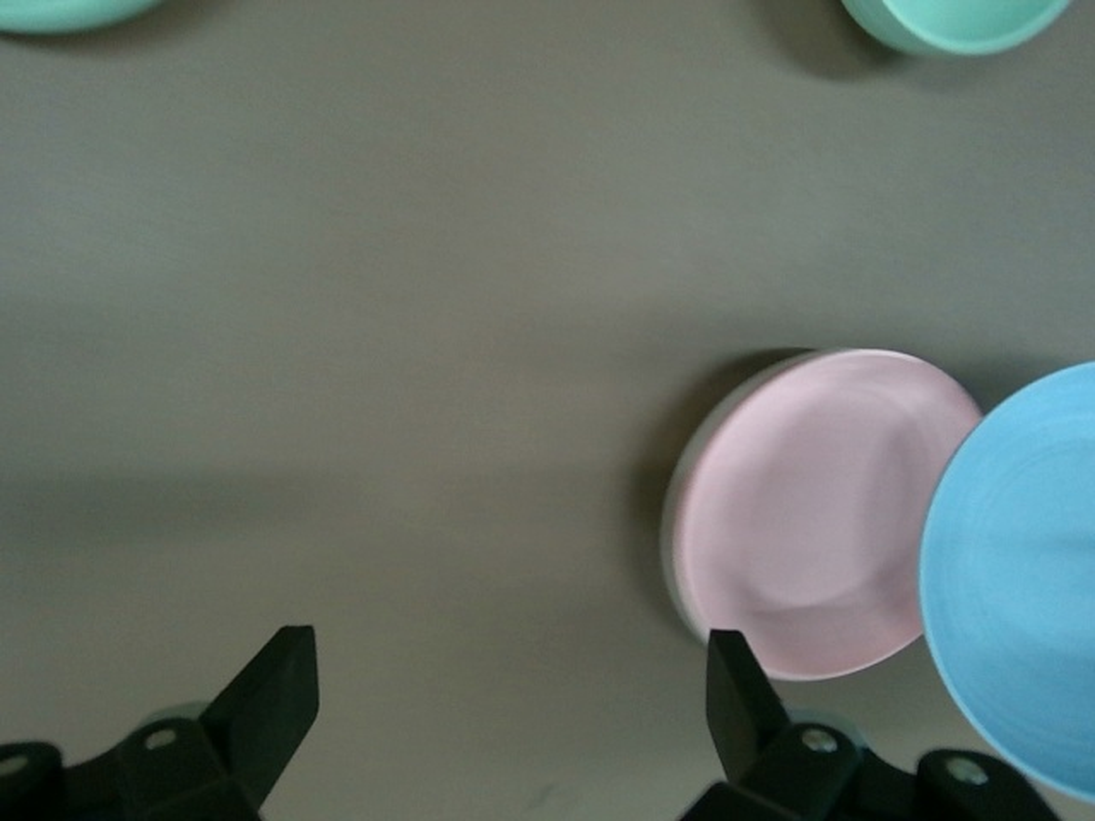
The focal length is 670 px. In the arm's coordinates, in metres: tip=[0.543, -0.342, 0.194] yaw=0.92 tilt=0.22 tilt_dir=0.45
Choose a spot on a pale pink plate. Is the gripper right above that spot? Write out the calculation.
Pale pink plate: pixel (822, 515)
Where the gripper would land: (459, 469)
Error right in the picture ≈ 0.205 m
Error up in the picture ≈ -0.039 m
Picture right, in the arm's axes = (cos(yaw), sin(yaw)) = (cos(0.92), sin(0.92)) = (0.606, 0.796)
Picture up, in the arm's axes = (-sin(yaw), cos(yaw)) = (-0.796, 0.606)
Move = error right × picture right + error up × picture up = 0.205 × (0.606, 0.796) + (-0.039) × (-0.796, 0.606) = (0.155, 0.140) m
New position = tip + move = (0.543, -0.342) + (0.155, 0.140) = (0.698, -0.202) m
Distance to move = √(0.155² + 0.140²) = 0.209 m
Lined up (within 0.02 m)? 0.209 ≥ 0.02, so no
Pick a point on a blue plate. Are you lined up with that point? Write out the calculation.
Blue plate: pixel (1027, 584)
Where the gripper would land: (459, 469)
Error right in the picture ≈ 0.325 m
Error up in the picture ≈ -0.082 m
Picture right, in the arm's axes = (cos(yaw), sin(yaw)) = (cos(0.92), sin(0.92)) = (0.606, 0.796)
Picture up, in the arm's axes = (-sin(yaw), cos(yaw)) = (-0.796, 0.606)
Move = error right × picture right + error up × picture up = 0.325 × (0.606, 0.796) + (-0.082) × (-0.796, 0.606) = (0.262, 0.209) m
New position = tip + move = (0.543, -0.342) + (0.262, 0.209) = (0.805, -0.133) m
Distance to move = √(0.262² + 0.209²) = 0.335 m
Lined up (within 0.02 m)? 0.335 ≥ 0.02, so no
